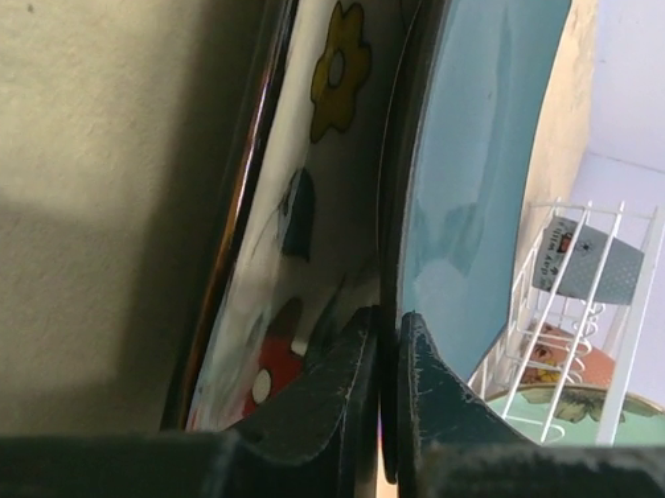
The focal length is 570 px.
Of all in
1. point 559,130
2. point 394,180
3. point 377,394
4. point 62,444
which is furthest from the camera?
point 559,130

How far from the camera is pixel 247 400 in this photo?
0.145 meters

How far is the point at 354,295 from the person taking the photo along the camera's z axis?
0.616ft

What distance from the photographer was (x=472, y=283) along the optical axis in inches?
8.63

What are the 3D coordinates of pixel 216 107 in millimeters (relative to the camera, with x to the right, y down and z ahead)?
(-24, -30, 125)

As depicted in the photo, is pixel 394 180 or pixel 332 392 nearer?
pixel 332 392

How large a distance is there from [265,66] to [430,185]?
7.0 cm

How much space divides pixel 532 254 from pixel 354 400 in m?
0.426

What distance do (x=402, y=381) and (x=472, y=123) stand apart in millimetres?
106

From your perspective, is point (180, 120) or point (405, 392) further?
point (180, 120)

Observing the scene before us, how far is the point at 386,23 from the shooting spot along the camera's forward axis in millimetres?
150

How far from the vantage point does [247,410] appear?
14.6 centimetres

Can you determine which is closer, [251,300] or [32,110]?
[32,110]

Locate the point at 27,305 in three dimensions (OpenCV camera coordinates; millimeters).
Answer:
(-50, 9, 103)

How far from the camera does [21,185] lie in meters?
0.095

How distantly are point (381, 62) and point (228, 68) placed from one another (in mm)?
48

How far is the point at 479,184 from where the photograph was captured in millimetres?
197

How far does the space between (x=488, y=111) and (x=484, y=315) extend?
95 mm

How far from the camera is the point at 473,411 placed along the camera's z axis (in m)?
0.081

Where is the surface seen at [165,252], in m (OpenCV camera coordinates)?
(-0.034, 0.001, 0.127)

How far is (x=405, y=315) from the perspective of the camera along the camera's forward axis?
0.436ft

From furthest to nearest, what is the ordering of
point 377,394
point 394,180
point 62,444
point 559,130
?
point 559,130 → point 394,180 → point 377,394 → point 62,444

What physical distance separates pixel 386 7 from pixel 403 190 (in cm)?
6.2
